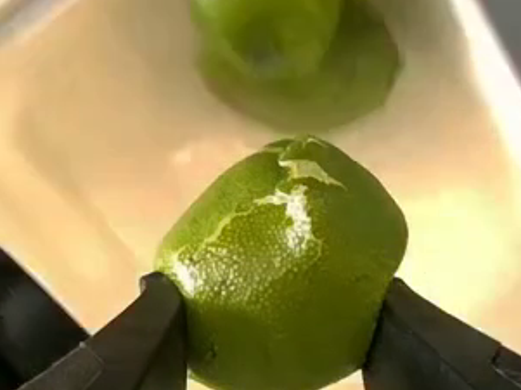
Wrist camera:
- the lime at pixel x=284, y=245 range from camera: 8.7 centimeters
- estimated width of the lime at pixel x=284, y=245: 4.0 centimeters
